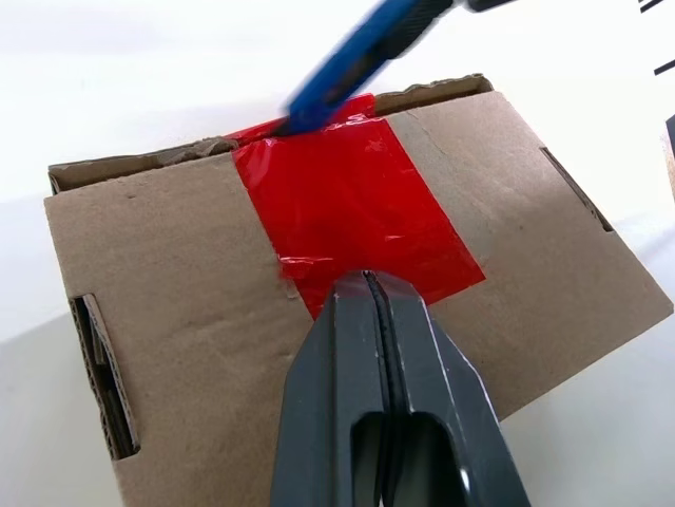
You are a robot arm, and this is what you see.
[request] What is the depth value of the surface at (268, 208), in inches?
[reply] ~4.6in.
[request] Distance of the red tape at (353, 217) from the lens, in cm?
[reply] ~12.1cm.
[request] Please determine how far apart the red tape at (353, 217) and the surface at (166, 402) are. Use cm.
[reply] ~6.8cm.
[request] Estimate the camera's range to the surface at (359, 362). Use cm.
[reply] ~6.3cm.
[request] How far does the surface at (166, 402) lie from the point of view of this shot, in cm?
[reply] ~8.7cm.
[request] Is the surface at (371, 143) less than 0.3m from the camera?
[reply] Yes.
